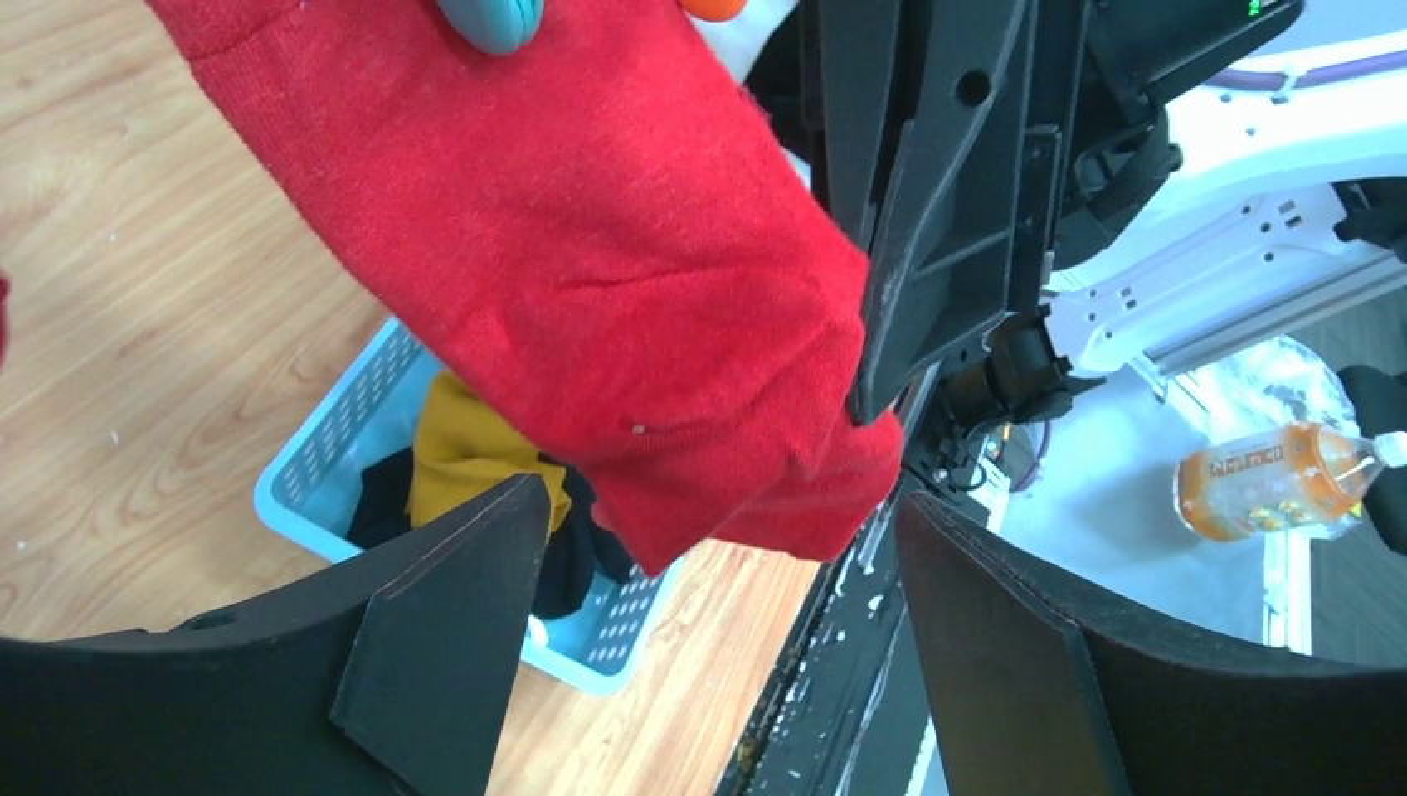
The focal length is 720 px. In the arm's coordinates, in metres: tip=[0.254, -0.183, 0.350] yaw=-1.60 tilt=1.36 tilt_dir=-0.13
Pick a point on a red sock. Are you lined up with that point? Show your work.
Red sock: pixel (555, 194)
Spot straight below the gripper: (712, 494)
Gap right in the image ≈ -0.044 m
Gap up in the image ≈ 0.044 m
Image right, in the arm's axes = (cos(yaw), sin(yaw)) = (cos(-1.60), sin(-1.60)) = (-0.029, -1.000)
Image up, in the arm's axes = (-sin(yaw), cos(yaw)) = (1.000, -0.029)
Move = gap right × image right + gap up × image up = -0.044 × (-0.029, -1.000) + 0.044 × (1.000, -0.029) = (0.045, 0.043) m
Goal = tip + move = (0.254, -0.183) + (0.045, 0.043) = (0.299, -0.140) m
Length of the move = √(0.045² + 0.043²) = 0.062 m
Lined up (within 0.02 m)? 0.062 ≥ 0.02, so no
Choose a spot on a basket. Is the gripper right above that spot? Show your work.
Basket: pixel (319, 501)
Spot straight below the gripper: (712, 494)
Gap right in the image ≈ -0.106 m
Gap up in the image ≈ 0.082 m
Image right, in the arm's axes = (cos(yaw), sin(yaw)) = (cos(-1.60), sin(-1.60)) = (-0.029, -1.000)
Image up, in the arm's axes = (-sin(yaw), cos(yaw)) = (1.000, -0.029)
Move = gap right × image right + gap up × image up = -0.106 × (-0.029, -1.000) + 0.082 × (1.000, -0.029) = (0.085, 0.104) m
Goal = tip + move = (0.254, -0.183) + (0.085, 0.104) = (0.339, -0.079) m
Length of the move = √(0.085² + 0.104²) = 0.134 m
Lined up (within 0.02 m)? 0.134 ≥ 0.02, so no
